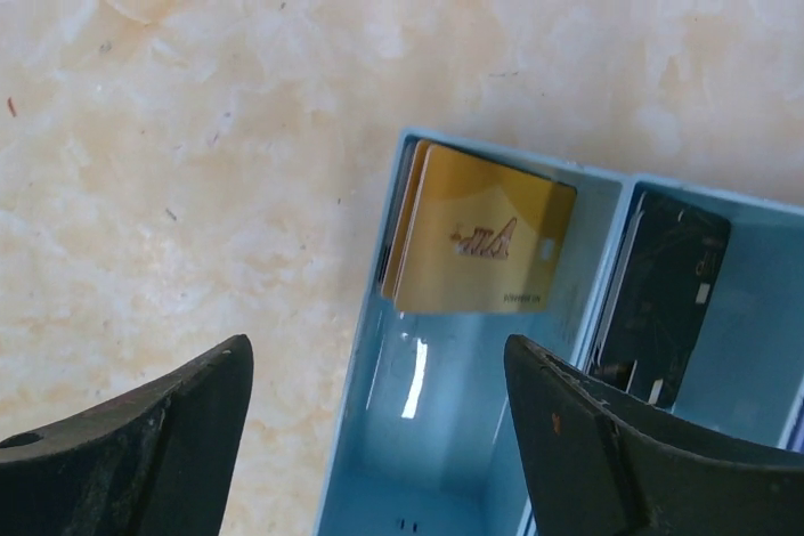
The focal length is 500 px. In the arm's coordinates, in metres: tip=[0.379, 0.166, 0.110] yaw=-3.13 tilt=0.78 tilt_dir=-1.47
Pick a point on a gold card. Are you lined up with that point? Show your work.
Gold card: at (489, 217)
Spot straight below the gripper: (397, 301)
Offset right in the image ≈ 0.037 m
Offset up in the image ≈ 0.040 m
Image right, in the arm's axes = (cos(yaw), sin(yaw)) = (cos(-3.13), sin(-3.13)) = (-1.000, -0.012)
Image up, in the arm's axes = (-sin(yaw), cos(yaw)) = (0.012, -1.000)
Move = offset right · image right + offset up · image up = 0.037 · (-1.000, -0.012) + 0.040 · (0.012, -1.000) = (-0.037, -0.040) m
Goal = tip + move = (0.379, 0.166) + (-0.037, -0.040) = (0.342, 0.126) m
Distance to move = √((-0.037)² + (-0.040)²) = 0.054 m
Lined up (within 0.02 m)? 0.054 ≥ 0.02, so no
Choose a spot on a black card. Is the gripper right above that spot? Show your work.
Black card: at (674, 244)
Spot straight below the gripper: (397, 301)
Offset right in the image ≈ 0.109 m
Offset up in the image ≈ 0.030 m
Image right, in the arm's axes = (cos(yaw), sin(yaw)) = (cos(-3.13), sin(-3.13)) = (-1.000, -0.012)
Image up, in the arm's axes = (-sin(yaw), cos(yaw)) = (0.012, -1.000)
Move = offset right · image right + offset up · image up = 0.109 · (-1.000, -0.012) + 0.030 · (0.012, -1.000) = (-0.109, -0.031) m
Goal = tip + move = (0.379, 0.166) + (-0.109, -0.031) = (0.270, 0.135) m
Distance to move = √((-0.109)² + (-0.031)²) = 0.113 m
Lined up (within 0.02 m)? 0.113 ≥ 0.02, so no
